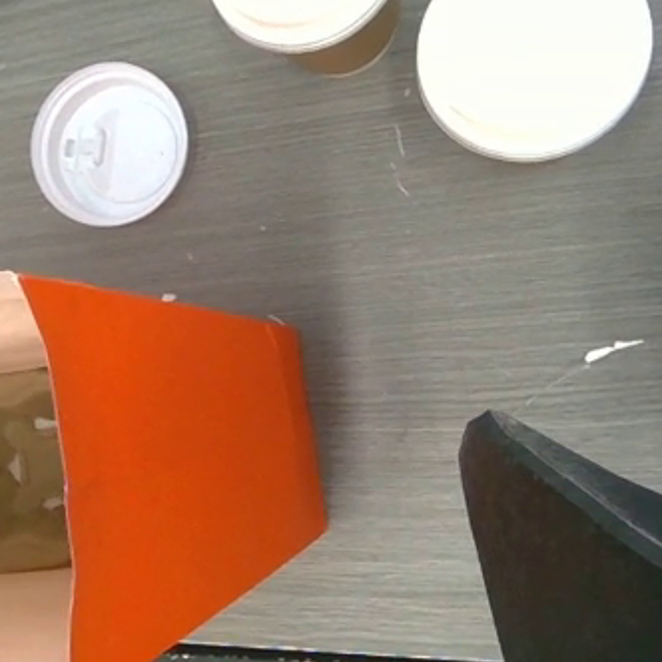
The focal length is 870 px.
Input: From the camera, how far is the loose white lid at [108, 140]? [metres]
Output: 0.497
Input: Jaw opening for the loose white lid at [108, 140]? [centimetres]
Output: 9.3
